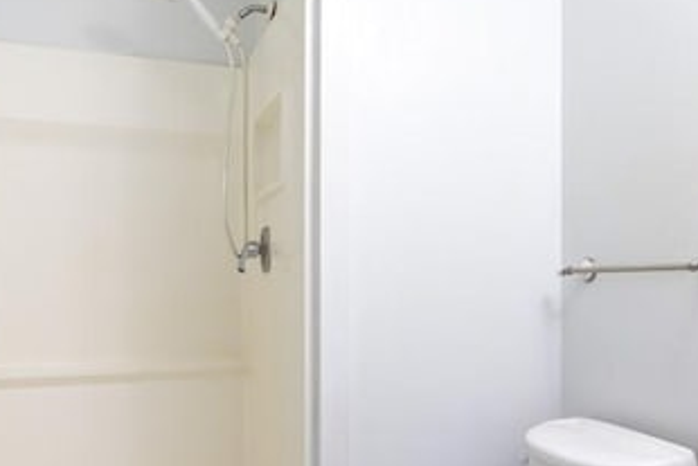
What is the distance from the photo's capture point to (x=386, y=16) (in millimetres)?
1614

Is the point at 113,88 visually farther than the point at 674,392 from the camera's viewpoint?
Yes

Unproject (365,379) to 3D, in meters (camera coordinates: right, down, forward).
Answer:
(0.05, 0.37, 1.51)

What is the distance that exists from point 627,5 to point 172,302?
1.76 m

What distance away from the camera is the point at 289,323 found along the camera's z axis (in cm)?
166

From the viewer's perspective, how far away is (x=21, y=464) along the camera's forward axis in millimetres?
2086

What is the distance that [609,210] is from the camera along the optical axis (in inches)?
59.8

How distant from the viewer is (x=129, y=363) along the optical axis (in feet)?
7.41

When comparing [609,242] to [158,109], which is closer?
[609,242]

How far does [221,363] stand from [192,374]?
0.11m

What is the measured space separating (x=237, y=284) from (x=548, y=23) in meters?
1.42

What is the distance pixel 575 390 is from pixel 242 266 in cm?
113

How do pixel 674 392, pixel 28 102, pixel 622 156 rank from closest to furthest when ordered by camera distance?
1. pixel 674 392
2. pixel 622 156
3. pixel 28 102

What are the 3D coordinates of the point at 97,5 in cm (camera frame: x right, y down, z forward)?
(-87, -78, 236)

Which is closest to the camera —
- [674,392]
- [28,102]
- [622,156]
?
[674,392]

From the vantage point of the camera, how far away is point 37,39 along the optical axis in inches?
90.0

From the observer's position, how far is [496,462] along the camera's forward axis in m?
1.58

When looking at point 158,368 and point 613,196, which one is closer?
point 613,196

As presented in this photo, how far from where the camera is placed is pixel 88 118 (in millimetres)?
2295

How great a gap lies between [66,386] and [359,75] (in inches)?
58.1

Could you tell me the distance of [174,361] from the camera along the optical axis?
2.30 metres

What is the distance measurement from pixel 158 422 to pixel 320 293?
1.13 metres

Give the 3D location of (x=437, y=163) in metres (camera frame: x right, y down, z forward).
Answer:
(0.24, -0.17, 1.62)
